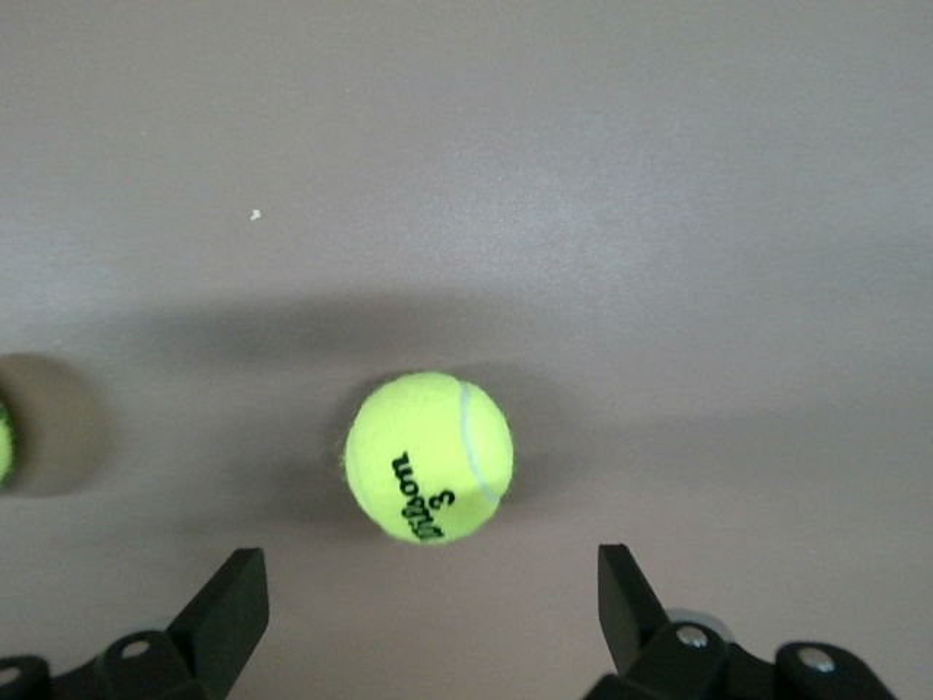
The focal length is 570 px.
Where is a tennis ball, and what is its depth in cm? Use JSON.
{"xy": [429, 441], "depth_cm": 20.6}
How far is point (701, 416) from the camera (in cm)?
26.2
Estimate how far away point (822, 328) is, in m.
0.257
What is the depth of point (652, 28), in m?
0.237
